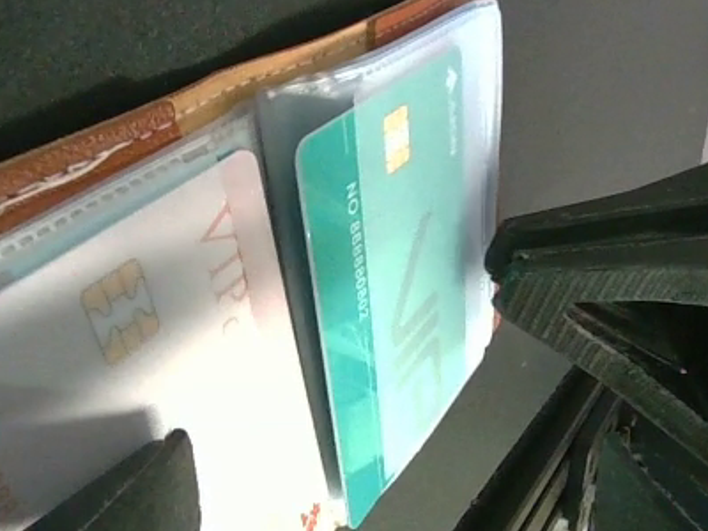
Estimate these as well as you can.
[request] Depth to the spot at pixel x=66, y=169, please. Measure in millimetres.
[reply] Relative to the camera, the spot at pixel x=66, y=169 sits at a depth of 79 millimetres.
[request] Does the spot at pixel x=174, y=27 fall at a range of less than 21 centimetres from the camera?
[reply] yes
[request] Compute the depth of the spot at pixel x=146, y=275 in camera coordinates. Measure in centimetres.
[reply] In this image, the depth of the spot at pixel x=146, y=275 is roughly 9.0 centimetres.
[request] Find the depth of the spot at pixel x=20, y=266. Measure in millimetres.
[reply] The spot at pixel x=20, y=266 sits 76 millimetres from the camera.
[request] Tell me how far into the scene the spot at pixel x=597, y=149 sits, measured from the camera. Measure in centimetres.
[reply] The estimated depth of the spot at pixel x=597, y=149 from the camera is 28.6 centimetres.
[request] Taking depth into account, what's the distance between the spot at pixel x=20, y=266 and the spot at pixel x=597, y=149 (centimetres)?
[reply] The 3D distance between the spot at pixel x=20, y=266 and the spot at pixel x=597, y=149 comes to 25.6 centimetres.
